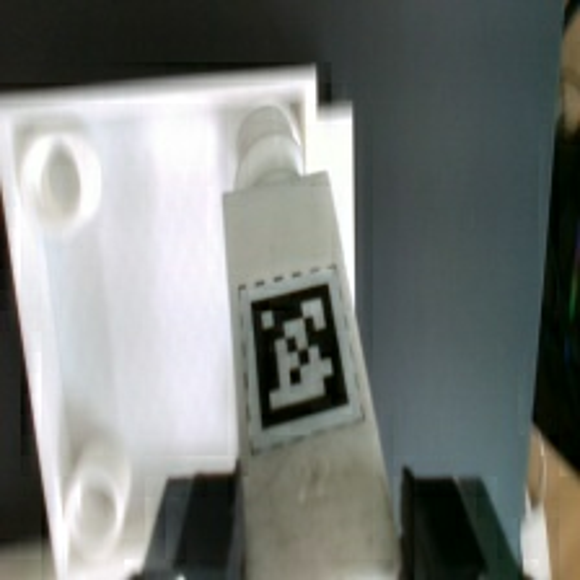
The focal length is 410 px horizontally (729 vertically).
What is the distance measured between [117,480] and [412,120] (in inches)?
8.85

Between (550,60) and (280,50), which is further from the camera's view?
(550,60)

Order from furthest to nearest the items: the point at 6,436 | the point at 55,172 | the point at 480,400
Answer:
the point at 480,400
the point at 6,436
the point at 55,172

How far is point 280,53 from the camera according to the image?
9.71 inches

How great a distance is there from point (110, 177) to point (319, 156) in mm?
121

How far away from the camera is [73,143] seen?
0.23m

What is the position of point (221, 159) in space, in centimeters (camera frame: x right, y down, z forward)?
(-4.4, -4.2, 24.4)

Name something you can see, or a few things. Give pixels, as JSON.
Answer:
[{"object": "leg", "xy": [299, 337]}]

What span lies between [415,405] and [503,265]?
0.08 meters

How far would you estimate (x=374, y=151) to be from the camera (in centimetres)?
26.5

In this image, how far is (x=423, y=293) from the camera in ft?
0.94

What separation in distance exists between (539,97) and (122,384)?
0.965 feet

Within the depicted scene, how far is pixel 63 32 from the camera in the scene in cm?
22.7

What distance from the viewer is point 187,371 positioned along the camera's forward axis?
0.863 ft

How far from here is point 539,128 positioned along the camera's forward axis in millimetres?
281

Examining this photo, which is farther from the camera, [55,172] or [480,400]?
[480,400]

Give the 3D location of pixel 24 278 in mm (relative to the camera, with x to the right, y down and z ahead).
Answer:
(-155, -2, 237)

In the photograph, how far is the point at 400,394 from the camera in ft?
0.97
